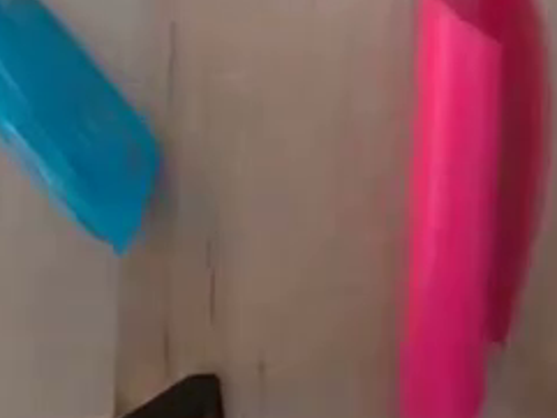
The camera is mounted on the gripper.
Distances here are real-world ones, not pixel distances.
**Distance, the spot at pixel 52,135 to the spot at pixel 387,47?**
46mm

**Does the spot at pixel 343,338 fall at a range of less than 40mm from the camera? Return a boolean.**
false

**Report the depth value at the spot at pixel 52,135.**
100mm

